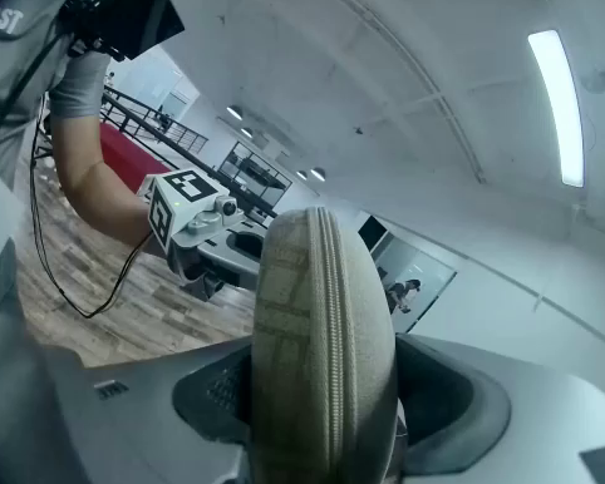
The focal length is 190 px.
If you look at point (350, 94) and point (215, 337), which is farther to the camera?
point (350, 94)

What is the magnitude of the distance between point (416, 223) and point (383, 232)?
3108 mm

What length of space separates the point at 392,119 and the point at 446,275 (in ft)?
13.601

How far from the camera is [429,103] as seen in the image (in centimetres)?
222.2

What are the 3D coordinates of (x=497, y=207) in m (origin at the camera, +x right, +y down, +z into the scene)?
(2.866, -0.552, 1.920)

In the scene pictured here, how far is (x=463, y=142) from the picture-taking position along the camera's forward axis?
1947mm

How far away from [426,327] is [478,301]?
2.639 feet

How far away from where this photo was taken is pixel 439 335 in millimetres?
1915

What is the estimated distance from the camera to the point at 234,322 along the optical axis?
2.028 metres

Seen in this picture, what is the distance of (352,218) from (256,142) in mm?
4921

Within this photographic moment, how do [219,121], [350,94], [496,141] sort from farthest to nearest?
[219,121] > [350,94] > [496,141]

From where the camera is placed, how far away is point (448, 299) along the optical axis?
2067 millimetres

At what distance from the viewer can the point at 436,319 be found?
2.080 metres

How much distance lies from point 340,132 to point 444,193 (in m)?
3.426

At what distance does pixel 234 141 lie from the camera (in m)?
7.586

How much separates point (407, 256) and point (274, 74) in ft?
21.964

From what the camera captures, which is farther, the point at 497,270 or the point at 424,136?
the point at 424,136

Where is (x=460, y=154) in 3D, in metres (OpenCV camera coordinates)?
(2.804, -1.651, 2.570)

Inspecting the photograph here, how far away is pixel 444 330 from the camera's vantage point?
6.215 ft

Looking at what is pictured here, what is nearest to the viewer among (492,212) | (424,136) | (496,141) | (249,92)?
(496,141)

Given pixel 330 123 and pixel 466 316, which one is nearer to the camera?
pixel 466 316

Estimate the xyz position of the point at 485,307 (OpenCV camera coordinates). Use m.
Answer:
(2.174, 0.808, 1.582)

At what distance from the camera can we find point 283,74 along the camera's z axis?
4.005 metres
